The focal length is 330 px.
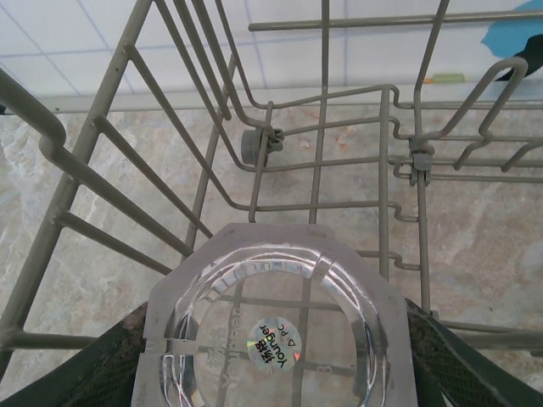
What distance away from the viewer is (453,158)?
0.812 ft

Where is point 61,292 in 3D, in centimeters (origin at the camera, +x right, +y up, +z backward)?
(-16.2, -6.8, -25.5)

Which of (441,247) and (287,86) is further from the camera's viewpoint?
(287,86)

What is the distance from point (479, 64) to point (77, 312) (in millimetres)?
386

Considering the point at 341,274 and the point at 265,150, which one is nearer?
the point at 341,274

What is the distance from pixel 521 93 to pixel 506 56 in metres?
0.04

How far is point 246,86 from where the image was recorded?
301mm

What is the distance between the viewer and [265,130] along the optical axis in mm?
237

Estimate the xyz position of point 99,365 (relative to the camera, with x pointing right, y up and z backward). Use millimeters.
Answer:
(-32, -30, -62)

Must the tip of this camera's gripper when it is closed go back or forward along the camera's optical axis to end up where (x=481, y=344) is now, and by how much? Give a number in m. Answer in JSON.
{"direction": "forward", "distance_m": 0.095}

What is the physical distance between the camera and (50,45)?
12.57 inches

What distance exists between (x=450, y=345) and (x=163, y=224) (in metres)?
0.23

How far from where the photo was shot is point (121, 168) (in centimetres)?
29.9

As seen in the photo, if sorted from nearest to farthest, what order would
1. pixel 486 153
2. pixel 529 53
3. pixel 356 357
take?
1. pixel 356 357
2. pixel 486 153
3. pixel 529 53

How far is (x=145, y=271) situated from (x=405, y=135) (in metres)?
0.23

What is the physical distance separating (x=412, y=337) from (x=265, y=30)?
0.27 metres

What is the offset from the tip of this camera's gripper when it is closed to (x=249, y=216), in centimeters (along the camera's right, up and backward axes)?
(-1.7, 2.4, -15.6)

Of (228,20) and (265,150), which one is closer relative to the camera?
(265,150)

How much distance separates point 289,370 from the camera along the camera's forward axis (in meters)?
0.09

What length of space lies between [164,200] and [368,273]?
222 mm

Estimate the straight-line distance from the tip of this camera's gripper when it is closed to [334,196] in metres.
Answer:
0.17

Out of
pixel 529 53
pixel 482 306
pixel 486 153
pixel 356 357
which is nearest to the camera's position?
pixel 356 357

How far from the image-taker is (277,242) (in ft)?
0.30

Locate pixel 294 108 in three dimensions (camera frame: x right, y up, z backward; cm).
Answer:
(2.2, 8.5, -29.5)

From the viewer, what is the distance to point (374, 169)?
0.26m

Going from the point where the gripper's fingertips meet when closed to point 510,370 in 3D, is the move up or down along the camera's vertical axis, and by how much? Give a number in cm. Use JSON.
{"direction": "down", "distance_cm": 6.1}

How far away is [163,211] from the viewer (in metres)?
0.27
